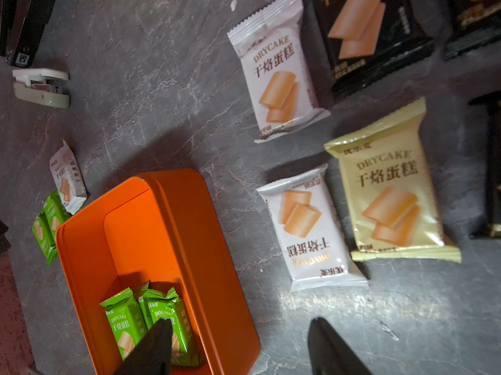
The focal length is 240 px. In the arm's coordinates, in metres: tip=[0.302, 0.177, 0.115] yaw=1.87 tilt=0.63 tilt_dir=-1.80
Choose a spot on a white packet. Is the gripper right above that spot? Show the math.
White packet: pixel (297, 198)
Where the gripper would land: (308, 255)
Gap right in the image ≈ -0.009 m
Gap up in the image ≈ 0.038 m
Image right, in the arm's axes = (cos(yaw), sin(yaw)) = (cos(1.87), sin(1.87)) = (-0.295, 0.956)
Image up, in the arm's axes = (-sin(yaw), cos(yaw)) = (-0.956, -0.295)
Move = gap right * image right + gap up * image up = -0.009 * (-0.295, 0.956) + 0.038 * (-0.956, -0.295) = (-0.034, -0.020) m
Target = tip + move = (0.302, 0.177) + (-0.034, -0.020) = (0.268, 0.157) m
Length of the move = sqrt((-0.034)^2 + (-0.020)^2) = 0.039 m
Lined up (within 0.02 m)? 0.039 >= 0.02, so no
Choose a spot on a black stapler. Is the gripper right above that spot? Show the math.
Black stapler: pixel (25, 4)
Where the gripper would land: (308, 255)
Gap right in the image ≈ -0.360 m
Gap up in the image ≈ 0.240 m
Image right, in the arm's axes = (cos(yaw), sin(yaw)) = (cos(1.87), sin(1.87)) = (-0.295, 0.956)
Image up, in the arm's axes = (-sin(yaw), cos(yaw)) = (-0.956, -0.295)
Move = gap right * image right + gap up * image up = -0.360 * (-0.295, 0.956) + 0.240 * (-0.956, -0.295) = (-0.123, -0.415) m
Target = tip + move = (0.302, 0.177) + (-0.123, -0.415) = (0.179, -0.238) m
Length of the move = sqrt((-0.123)^2 + (-0.415)^2) = 0.433 m
Lined up (within 0.02 m)? 0.433 >= 0.02, so no
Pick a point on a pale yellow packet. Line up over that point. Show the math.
Pale yellow packet: pixel (383, 163)
Where the gripper would land: (308, 255)
Gap right in the image ≈ 0.041 m
Gap up in the image ≈ 0.062 m
Image right, in the arm's axes = (cos(yaw), sin(yaw)) = (cos(1.87), sin(1.87)) = (-0.295, 0.956)
Image up, in the arm's axes = (-sin(yaw), cos(yaw)) = (-0.956, -0.295)
Move = gap right * image right + gap up * image up = 0.041 * (-0.295, 0.956) + 0.062 * (-0.956, -0.295) = (-0.071, 0.021) m
Target = tip + move = (0.302, 0.177) + (-0.071, 0.021) = (0.231, 0.198) m
Length of the move = sqrt((-0.071)^2 + 0.021^2) = 0.074 m
Lined up before the move (within 0.02 m)? 0.074 >= 0.02, so no
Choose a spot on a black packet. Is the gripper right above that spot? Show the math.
Black packet: pixel (404, 44)
Where the gripper would land: (308, 255)
Gap right in the image ≈ 0.046 m
Gap up in the image ≈ 0.122 m
Image right, in the arm's axes = (cos(yaw), sin(yaw)) = (cos(1.87), sin(1.87)) = (-0.295, 0.956)
Image up, in the arm's axes = (-sin(yaw), cos(yaw)) = (-0.956, -0.295)
Move = gap right * image right + gap up * image up = 0.046 * (-0.295, 0.956) + 0.122 * (-0.956, -0.295) = (-0.130, 0.008) m
Target = tip + move = (0.302, 0.177) + (-0.130, 0.008) = (0.172, 0.185) m
Length of the move = sqrt((-0.130)^2 + 0.008^2) = 0.130 m
Lined up (within 0.02 m)? 0.130 >= 0.02, so no
